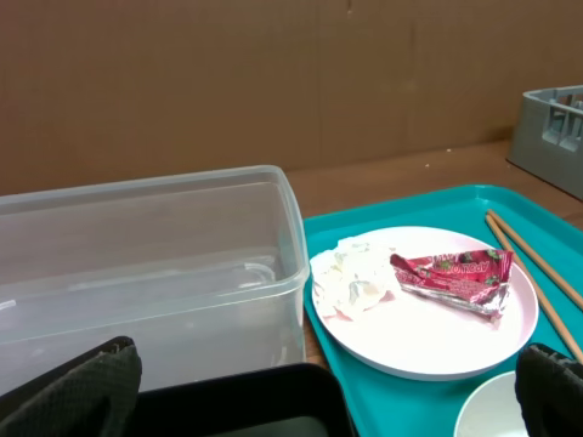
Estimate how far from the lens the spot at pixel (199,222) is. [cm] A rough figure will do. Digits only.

38

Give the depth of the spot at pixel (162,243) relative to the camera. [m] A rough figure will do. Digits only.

0.39

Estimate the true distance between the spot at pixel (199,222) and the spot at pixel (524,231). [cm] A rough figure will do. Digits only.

35

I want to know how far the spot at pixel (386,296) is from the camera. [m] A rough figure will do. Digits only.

0.34

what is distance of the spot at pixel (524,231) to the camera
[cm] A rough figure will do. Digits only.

42

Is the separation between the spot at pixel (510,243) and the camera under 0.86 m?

yes

